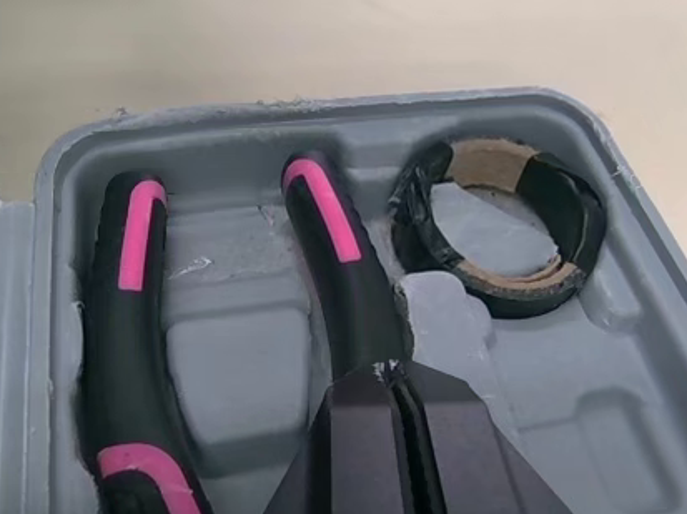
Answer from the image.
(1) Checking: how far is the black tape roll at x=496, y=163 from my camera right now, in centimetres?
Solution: 14.5 centimetres
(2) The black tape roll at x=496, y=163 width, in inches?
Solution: 1.7 inches
